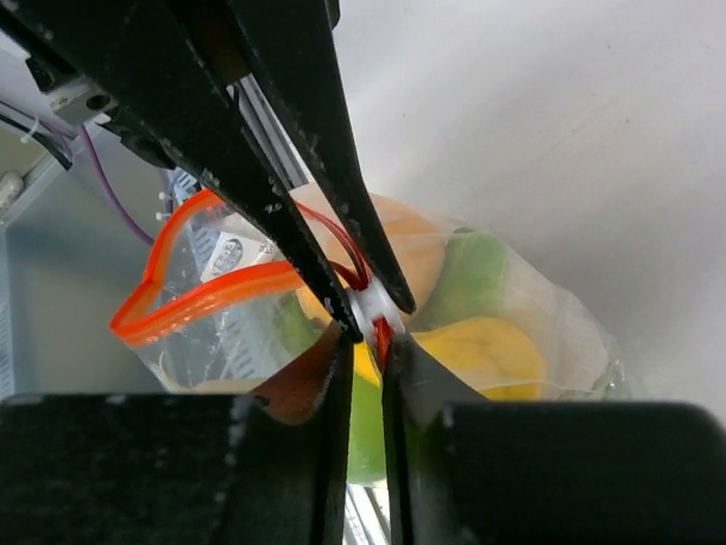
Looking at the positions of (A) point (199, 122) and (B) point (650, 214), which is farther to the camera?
(B) point (650, 214)

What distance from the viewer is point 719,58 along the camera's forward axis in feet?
1.034

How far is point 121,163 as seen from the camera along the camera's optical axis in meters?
0.649

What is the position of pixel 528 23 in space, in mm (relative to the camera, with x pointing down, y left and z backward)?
(-215, -143, -397)

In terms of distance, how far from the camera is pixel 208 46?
9.0cm

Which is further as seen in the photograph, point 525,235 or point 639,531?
point 525,235

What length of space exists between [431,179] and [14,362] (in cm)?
60.2

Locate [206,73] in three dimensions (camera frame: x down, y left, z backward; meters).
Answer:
(-0.038, 0.030, -0.089)

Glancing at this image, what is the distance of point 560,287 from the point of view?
32.0cm

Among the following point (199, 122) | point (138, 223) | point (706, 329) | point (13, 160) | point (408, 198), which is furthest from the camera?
point (13, 160)

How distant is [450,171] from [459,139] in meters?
0.030

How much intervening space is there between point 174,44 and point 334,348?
0.072 meters

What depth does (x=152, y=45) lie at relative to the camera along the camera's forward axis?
8.3 cm

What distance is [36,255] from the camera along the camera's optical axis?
672 mm

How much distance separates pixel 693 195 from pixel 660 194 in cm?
1.9

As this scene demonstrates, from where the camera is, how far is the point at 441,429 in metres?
0.042

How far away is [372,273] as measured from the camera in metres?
0.137
